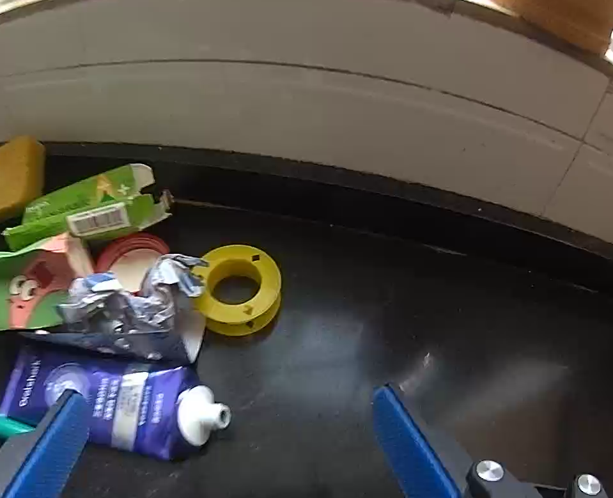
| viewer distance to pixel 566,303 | 0.265 m |
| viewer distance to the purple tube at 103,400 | 0.184 m |
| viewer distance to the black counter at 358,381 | 0.218 m |
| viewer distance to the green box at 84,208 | 0.222 m |
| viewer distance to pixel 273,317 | 0.239 m |
